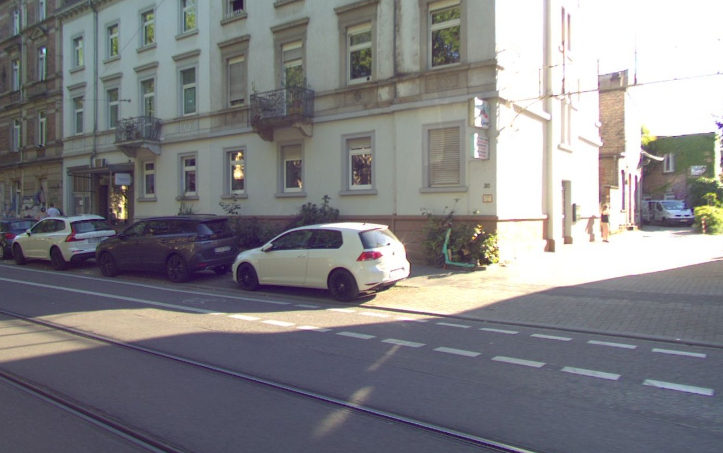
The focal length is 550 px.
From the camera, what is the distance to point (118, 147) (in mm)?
23961

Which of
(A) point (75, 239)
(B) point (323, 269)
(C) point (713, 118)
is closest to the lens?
(B) point (323, 269)

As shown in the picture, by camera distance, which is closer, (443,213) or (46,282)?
(46,282)

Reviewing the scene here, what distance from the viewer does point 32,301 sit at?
362 inches

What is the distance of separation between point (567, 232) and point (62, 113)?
25630mm

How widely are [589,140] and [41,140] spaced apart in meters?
28.7

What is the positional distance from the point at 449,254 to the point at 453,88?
4.75 meters

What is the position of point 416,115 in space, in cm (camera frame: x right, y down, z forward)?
(163, -327, 1668)

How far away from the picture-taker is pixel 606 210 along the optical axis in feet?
101

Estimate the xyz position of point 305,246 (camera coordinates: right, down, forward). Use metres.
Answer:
(-1.15, 0.39, 11.15)

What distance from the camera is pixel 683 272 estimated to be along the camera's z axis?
46.6ft

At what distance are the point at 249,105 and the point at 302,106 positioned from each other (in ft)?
8.61

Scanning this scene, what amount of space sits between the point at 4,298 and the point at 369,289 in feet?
22.3

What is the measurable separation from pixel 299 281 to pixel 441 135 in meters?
7.34

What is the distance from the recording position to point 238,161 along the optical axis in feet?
69.8

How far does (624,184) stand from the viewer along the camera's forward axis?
35.7 meters

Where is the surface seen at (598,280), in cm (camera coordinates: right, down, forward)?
(503, 112, 1251)

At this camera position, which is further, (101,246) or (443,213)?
(443,213)

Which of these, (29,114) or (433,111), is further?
(29,114)

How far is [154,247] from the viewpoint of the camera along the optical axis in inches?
536

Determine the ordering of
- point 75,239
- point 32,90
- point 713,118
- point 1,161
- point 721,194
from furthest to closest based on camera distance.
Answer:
point 721,194 → point 1,161 → point 32,90 → point 75,239 → point 713,118

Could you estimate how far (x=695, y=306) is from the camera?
948 cm

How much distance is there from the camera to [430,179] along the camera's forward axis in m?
16.6
